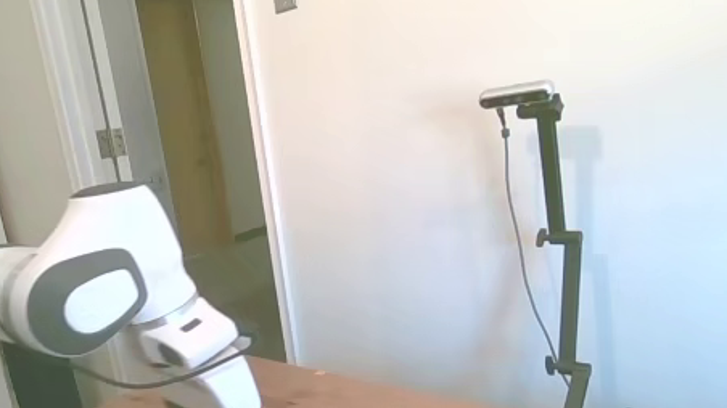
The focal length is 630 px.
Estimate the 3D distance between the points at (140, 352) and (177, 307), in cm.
6.2
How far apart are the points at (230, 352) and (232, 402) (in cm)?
4.8
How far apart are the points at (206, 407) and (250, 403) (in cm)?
5.6
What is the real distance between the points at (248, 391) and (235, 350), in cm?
4.2
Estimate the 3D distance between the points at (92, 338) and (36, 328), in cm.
4.6
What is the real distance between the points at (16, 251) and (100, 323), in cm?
13.4
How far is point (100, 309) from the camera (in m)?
0.550
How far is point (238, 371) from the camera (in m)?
0.620
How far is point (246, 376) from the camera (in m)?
0.625
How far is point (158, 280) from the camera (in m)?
0.610
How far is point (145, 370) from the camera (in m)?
0.736
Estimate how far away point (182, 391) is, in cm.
68.3
